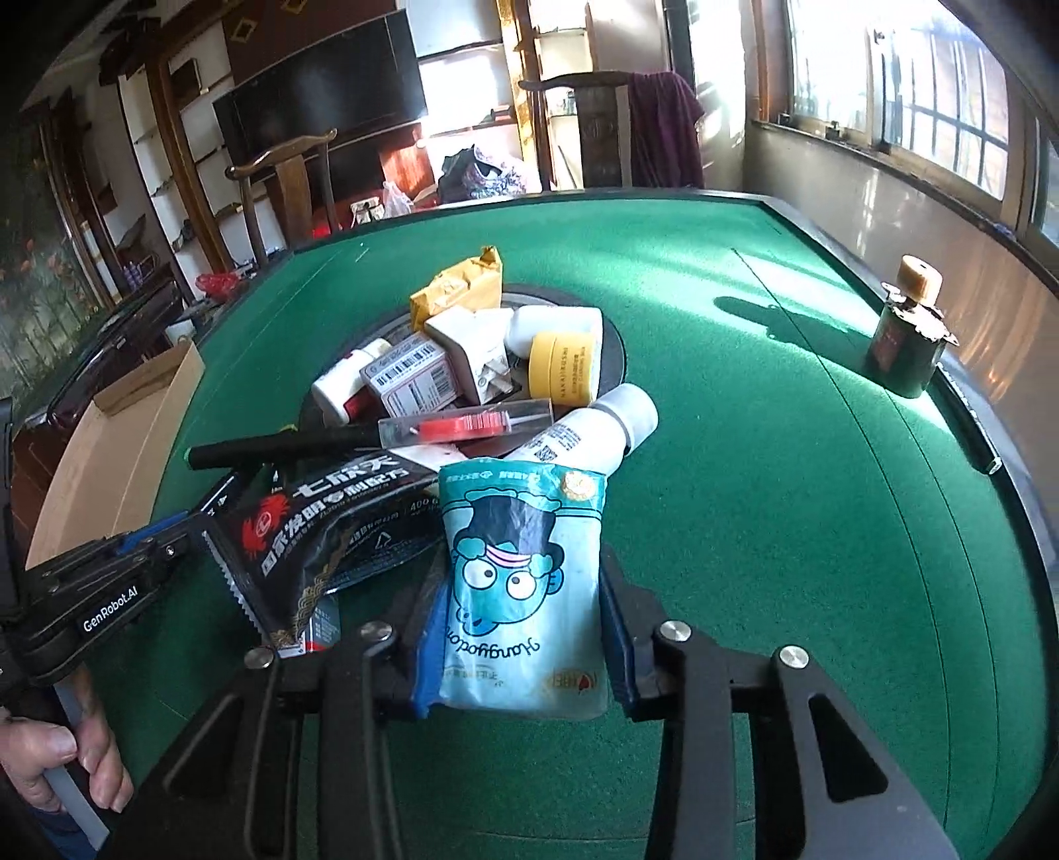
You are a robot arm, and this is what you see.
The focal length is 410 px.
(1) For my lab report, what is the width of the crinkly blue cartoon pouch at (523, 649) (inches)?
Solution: ~1.4 inches
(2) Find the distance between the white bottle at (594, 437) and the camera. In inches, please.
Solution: ~6.9 inches
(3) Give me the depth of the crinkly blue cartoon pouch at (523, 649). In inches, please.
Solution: ~3.5 inches
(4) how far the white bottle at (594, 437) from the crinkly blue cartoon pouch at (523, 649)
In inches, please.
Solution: ~4.1 inches
